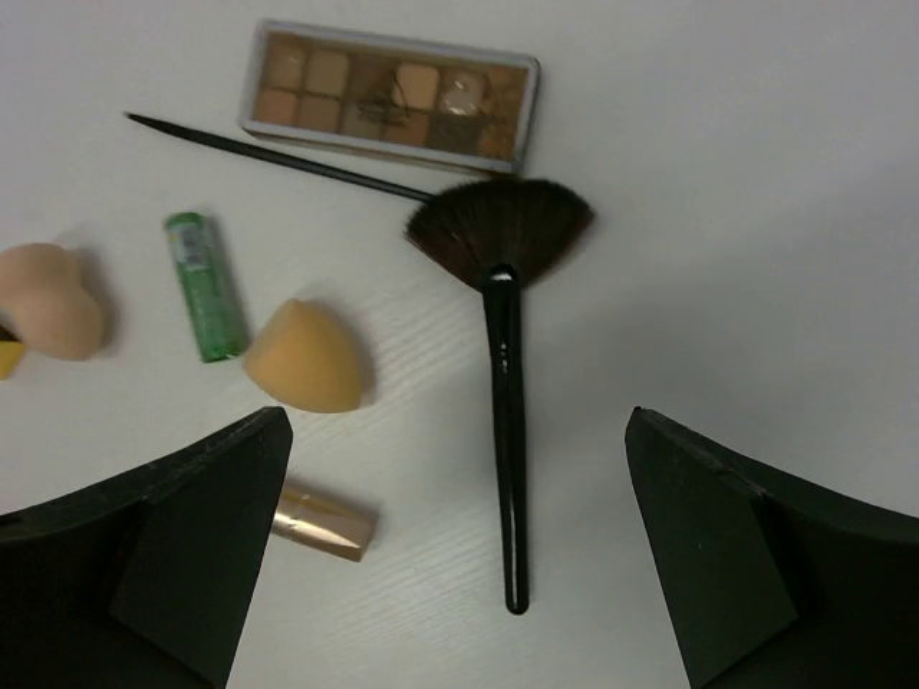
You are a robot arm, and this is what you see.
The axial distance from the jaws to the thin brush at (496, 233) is 11cm.
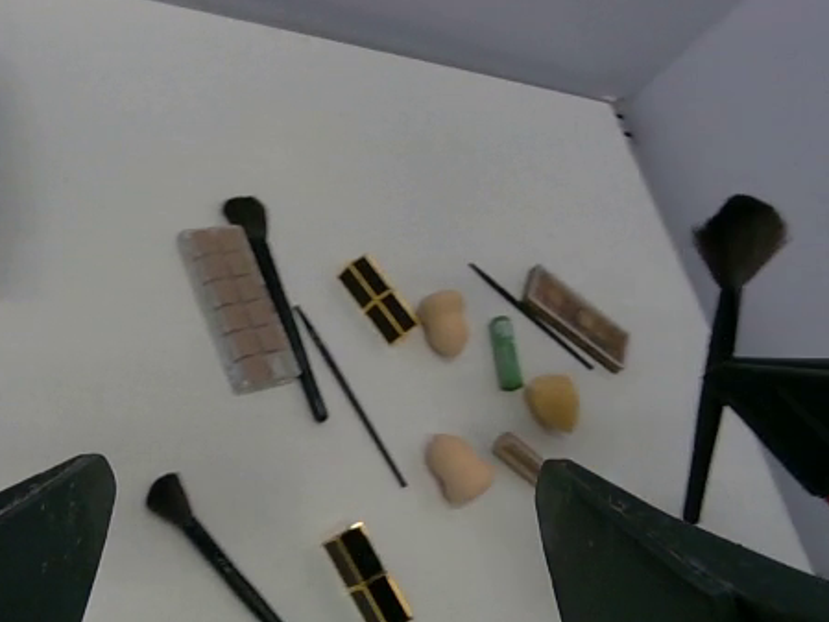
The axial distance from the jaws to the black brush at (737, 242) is 21cm.
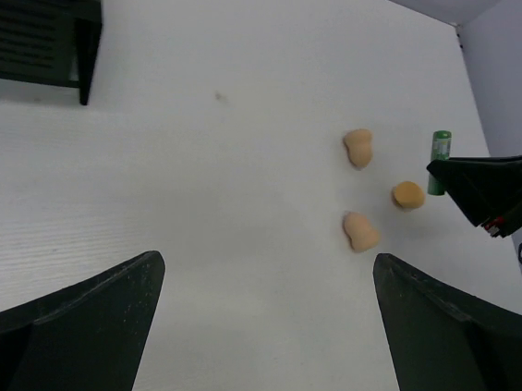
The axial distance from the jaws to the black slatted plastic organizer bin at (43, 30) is 19cm.
